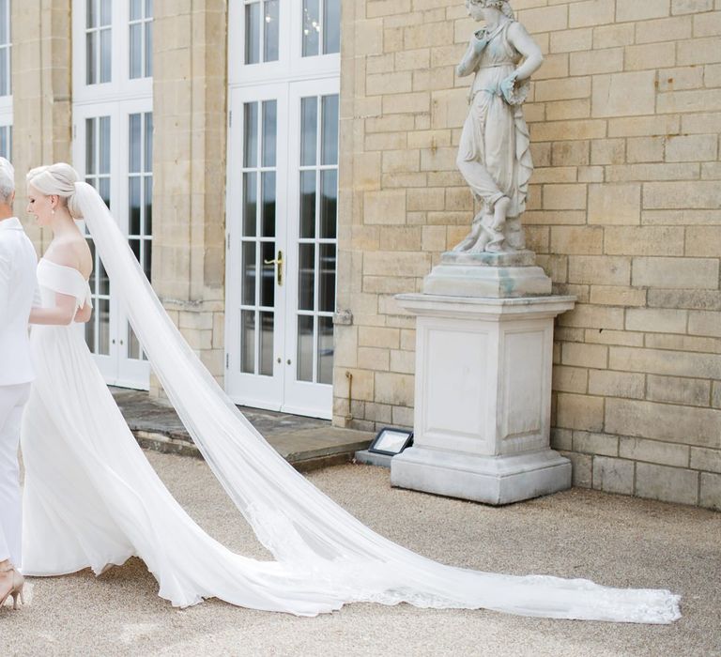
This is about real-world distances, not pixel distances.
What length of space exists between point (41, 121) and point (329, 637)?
22.9ft

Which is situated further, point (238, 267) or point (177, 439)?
point (238, 267)

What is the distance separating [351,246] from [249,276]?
1265mm

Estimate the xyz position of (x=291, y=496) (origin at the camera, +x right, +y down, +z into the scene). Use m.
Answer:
(-0.26, 0.62, 4.30)

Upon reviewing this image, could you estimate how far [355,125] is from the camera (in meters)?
7.29

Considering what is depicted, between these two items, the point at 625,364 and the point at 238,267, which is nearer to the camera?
the point at 625,364

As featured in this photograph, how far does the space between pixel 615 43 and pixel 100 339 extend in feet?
17.4

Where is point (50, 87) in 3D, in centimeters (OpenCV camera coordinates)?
(-258, -200, 961)

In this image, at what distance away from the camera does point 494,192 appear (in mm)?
6098

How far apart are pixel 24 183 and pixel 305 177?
3216mm

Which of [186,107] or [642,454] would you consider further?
[186,107]

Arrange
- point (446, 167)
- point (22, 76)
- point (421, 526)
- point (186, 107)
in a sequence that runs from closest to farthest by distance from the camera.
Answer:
point (421, 526) → point (446, 167) → point (186, 107) → point (22, 76)

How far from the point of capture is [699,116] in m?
5.83

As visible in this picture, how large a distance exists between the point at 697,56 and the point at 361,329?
8.62 feet

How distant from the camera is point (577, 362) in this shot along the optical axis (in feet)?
20.7

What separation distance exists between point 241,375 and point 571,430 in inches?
114

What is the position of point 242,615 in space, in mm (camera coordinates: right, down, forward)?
(-407, 991, 3996)

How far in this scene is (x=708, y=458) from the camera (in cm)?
586

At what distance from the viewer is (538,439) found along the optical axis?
6234 mm

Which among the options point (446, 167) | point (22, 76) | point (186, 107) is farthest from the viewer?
point (22, 76)

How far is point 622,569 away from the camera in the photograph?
187 inches

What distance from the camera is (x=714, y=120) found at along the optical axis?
5.78m

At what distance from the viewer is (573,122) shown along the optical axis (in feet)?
20.6
